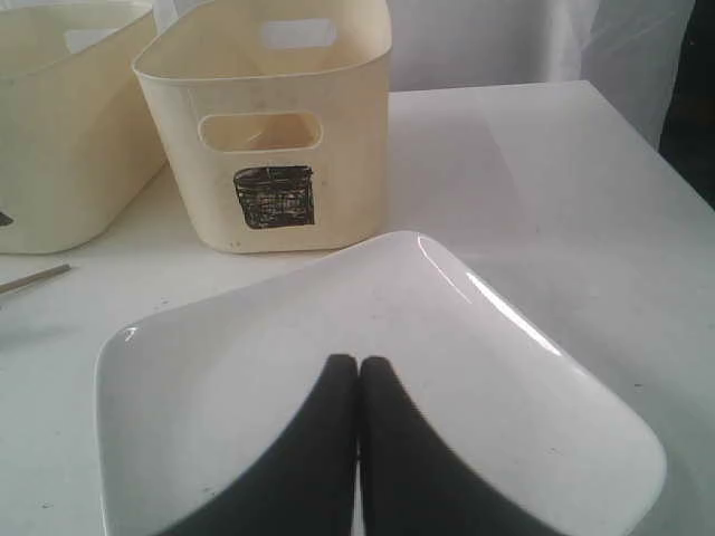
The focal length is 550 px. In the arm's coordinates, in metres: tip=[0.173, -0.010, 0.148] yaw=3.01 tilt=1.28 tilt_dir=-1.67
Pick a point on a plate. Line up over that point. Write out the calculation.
Plate: pixel (223, 369)
Where the gripper would land: below the image
Offset right in the image ≈ -0.092 m
Offset up in the image ≈ 0.142 m
Image right, in the arm's axes = (cos(yaw), sin(yaw)) = (cos(3.01), sin(3.01)) = (-0.991, 0.131)
Image up, in the arm's axes = (-sin(yaw), cos(yaw)) = (-0.131, -0.991)
Move = offset right · image right + offset up · image up = -0.092 · (-0.991, 0.131) + 0.142 · (-0.131, -0.991) = (0.073, -0.153) m
Goal = tip + move = (0.173, -0.010) + (0.073, -0.153) = (0.246, -0.163) m
Distance to move = √(0.073² + (-0.153)²) = 0.170 m
Already lined up (within 0.02 m)? 0.170 ≥ 0.02, so no
